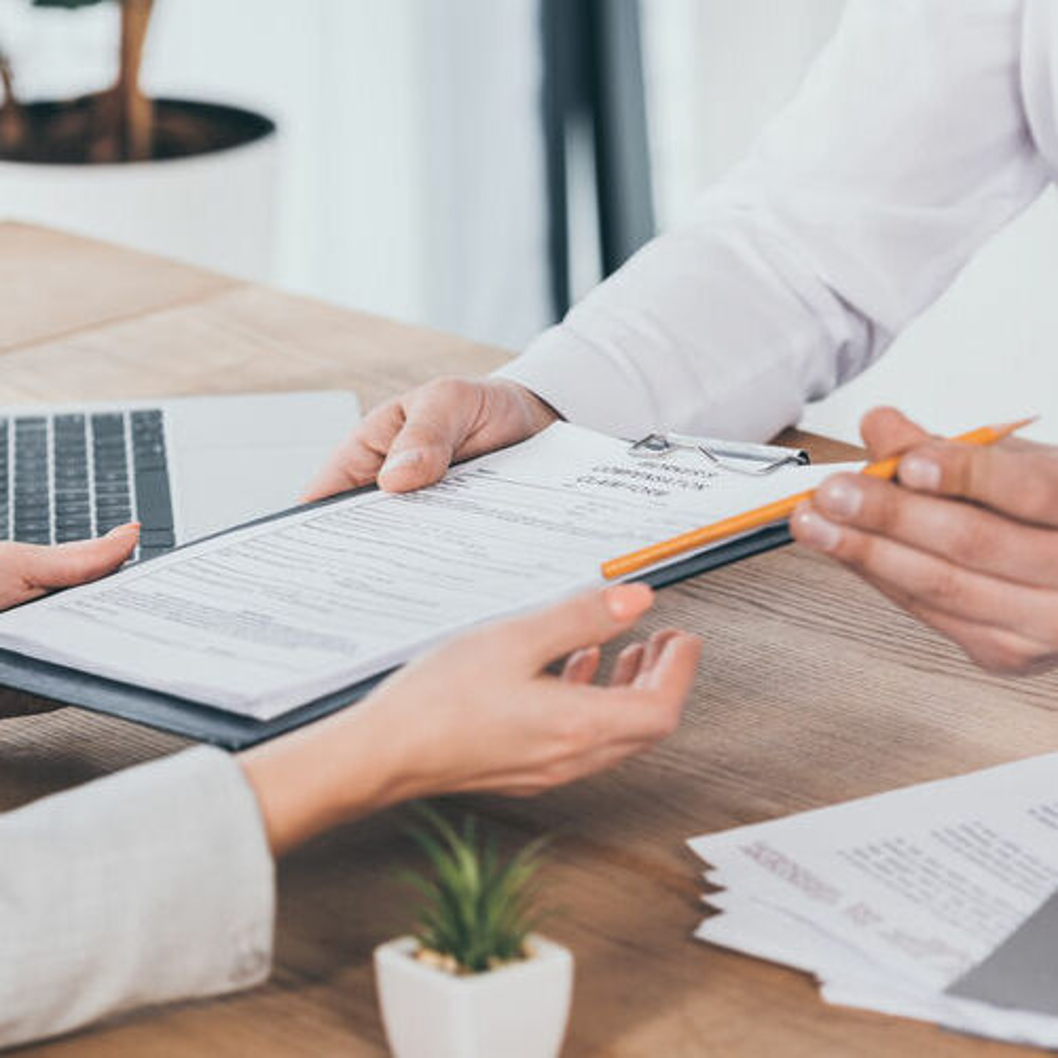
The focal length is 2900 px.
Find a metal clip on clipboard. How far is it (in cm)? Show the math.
Position in the image: (722, 453)
Endpoints: (631, 445), (809, 462)
Apparent size = √((809 − 631)² + (462 − 445)²) = 179 px
True size ≈ 7.4 cm
Depth = focal length × true size ÷ apparent size = 2900 × 7.4 ÷ 179 = 119.9 cm
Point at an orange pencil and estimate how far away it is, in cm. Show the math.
Position in the image: (773, 511)
Endpoints: (604, 574), (1031, 422)
Apparent size = √((1031 − 604)² + (574 − 422)²) = 453 px
True size ≈ 17.1 cm
Depth = focal length × true size ÷ apparent size = 2900 × 17.1 ÷ 453 = 109.5 cm
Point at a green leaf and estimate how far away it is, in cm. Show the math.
Position in the image: (472, 891)
Endpoints: (426, 805), (506, 959)
Apparent size = √((506 − 426)² + (959 − 805)²) = 174 px
True size ≈ 5.6 cm
Depth = focal length × true size ÷ apparent size = 2900 × 5.6 ÷ 174 = 93.3 cm
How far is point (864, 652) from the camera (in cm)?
123.3
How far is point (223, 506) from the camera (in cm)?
137.4
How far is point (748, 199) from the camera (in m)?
1.553
